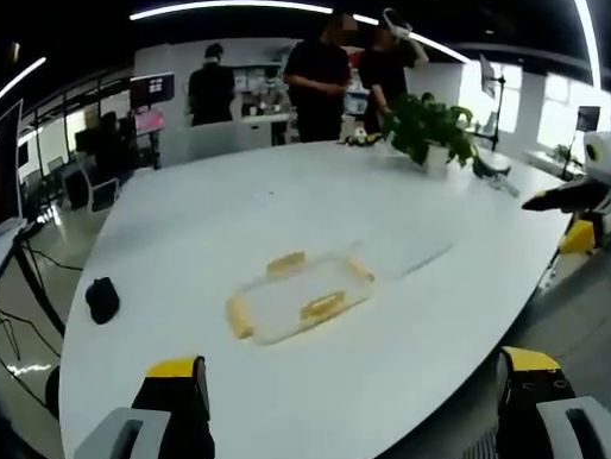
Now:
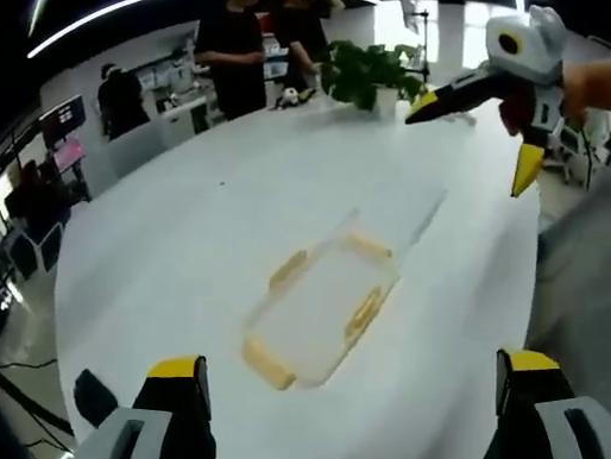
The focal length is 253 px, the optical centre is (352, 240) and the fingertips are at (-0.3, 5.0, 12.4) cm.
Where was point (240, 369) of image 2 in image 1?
[219, 315]
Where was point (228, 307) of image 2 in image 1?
[232, 276]
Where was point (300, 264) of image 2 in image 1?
[295, 263]
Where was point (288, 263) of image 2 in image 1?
[285, 257]
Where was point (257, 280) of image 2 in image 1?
[260, 264]
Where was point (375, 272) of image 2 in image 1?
[351, 286]
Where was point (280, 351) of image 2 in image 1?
[251, 313]
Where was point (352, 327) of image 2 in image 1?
[308, 313]
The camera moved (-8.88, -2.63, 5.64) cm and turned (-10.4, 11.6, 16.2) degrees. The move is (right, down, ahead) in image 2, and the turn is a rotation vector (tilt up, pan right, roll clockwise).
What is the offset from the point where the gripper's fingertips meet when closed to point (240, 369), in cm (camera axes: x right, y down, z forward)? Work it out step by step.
Match in image 1: (219, 315)
Lens distortion: large, but it mostly cancels out here
Corrected for the turn = (219, 315) rotated by (10.4, -11.6, -16.2) degrees = (178, 317)
Parallax in x = 178 − 240 = -62 px
Pixels from centre = 178 − 352 = -174 px
Depth = (focal length × move right − pixels from centre × move ahead) / parallax = (253 × (-8.88) − (-174) × 5.64) / (-62) = (-2246.64 − (-981.36)) / (-62) = -1265.28 / (-62) = 20.4 cm
Right of the camera ≈ -10.7 cm
Down from the camera ≈ 12.4 cm
Offset = (right, down, depth) − fingertips = (-10.7, 12.4, 20.4) − (-0.3, 5.0, 12.4) = (-10.4, 7.4, 8.0) cm
Between the fingers? no
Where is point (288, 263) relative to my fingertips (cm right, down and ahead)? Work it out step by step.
Match in image 1: (285, 257)
Lens distortion: small
Corrected for the turn = (285, 257) rotated by (10.4, -11.6, -16.2) degrees = (229, 238)
Parallax in x = 229 − 288 = -59 px
Pixels from centre = 229 − 352 = -123 px
Depth = (focal length × move right − pixels from centre × move ahead) / parallax = (253 × (-8.88) − (-123) × 5.64) / (-59) = (-2246.64 − (-693.72)) / (-59) = -1552.92 / (-59) = 26.3 cm
Right of the camera ≈ -6.8 cm
Down from the camera ≈ 2.5 cm
Offset = (right, down, depth) − fingertips = (-6.8, 2.5, 26.3) − (-0.3, 5.0, 12.4) = (-6.5, -2.5, 13.9) cm
Between the fingers? no
